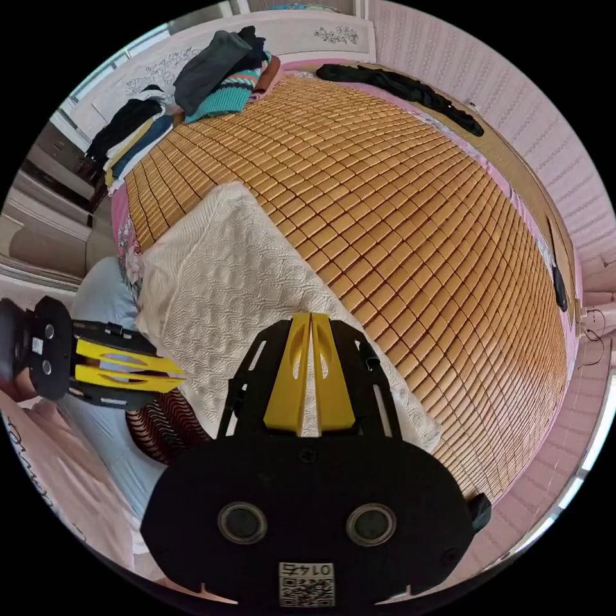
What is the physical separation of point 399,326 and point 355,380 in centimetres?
18.5

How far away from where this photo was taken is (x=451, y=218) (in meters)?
0.24

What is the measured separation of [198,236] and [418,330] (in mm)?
349

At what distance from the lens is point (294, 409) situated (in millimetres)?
63

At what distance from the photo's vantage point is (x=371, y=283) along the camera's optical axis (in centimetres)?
23.3

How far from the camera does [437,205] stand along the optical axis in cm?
24.6

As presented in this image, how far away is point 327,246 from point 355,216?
2.77 inches

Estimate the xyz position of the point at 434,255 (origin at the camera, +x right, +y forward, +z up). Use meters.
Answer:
(0.202, 0.237, 0.094)

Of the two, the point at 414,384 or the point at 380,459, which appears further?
the point at 414,384

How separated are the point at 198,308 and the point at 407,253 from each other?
0.31 m

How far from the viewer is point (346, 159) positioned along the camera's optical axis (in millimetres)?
259

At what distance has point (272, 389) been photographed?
0.07 meters

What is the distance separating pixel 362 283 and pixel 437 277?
12.8cm

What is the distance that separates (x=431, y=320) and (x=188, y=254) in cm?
36.9

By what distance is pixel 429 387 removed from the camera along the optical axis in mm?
215

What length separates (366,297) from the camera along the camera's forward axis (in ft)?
0.76

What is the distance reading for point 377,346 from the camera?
0.22m

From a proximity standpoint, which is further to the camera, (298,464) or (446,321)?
(446,321)

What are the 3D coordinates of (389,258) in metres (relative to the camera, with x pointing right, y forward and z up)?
(0.117, 0.237, 0.081)

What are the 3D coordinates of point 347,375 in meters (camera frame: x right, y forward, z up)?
(0.017, 0.076, -0.027)

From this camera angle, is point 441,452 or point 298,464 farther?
point 441,452
